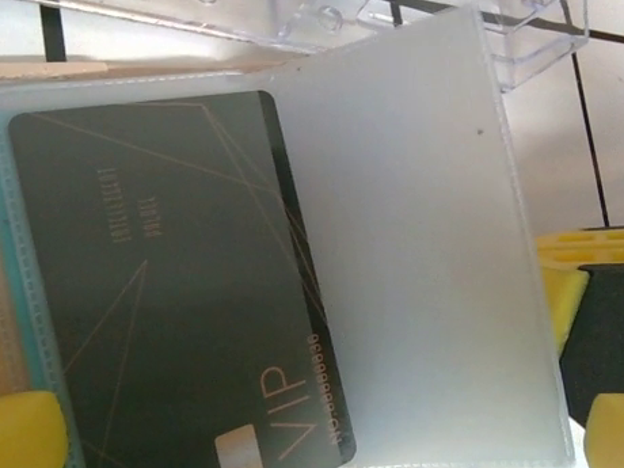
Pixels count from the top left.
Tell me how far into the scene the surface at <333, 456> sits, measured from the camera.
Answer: 128 mm
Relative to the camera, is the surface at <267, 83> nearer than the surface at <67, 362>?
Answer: no
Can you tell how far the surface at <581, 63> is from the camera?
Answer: 222 mm
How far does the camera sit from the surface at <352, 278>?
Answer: 123 mm
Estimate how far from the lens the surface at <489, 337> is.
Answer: 103 mm
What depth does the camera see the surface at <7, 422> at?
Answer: 81 mm
